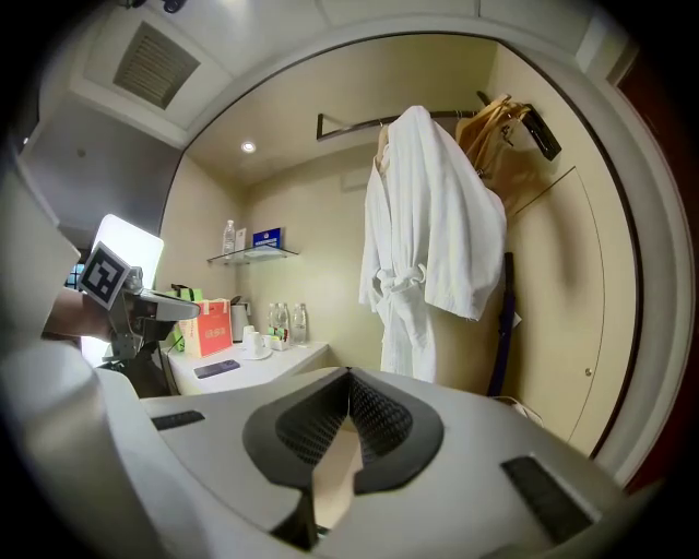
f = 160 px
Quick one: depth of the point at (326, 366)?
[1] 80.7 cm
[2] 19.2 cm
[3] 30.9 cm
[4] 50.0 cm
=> [1]
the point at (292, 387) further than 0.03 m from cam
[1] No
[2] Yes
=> [2]
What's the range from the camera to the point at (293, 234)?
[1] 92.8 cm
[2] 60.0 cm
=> [1]
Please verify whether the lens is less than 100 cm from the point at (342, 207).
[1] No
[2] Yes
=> [2]
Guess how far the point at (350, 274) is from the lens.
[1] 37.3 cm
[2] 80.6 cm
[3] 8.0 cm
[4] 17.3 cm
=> [2]
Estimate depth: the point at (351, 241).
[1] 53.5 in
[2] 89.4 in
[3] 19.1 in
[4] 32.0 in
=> [4]
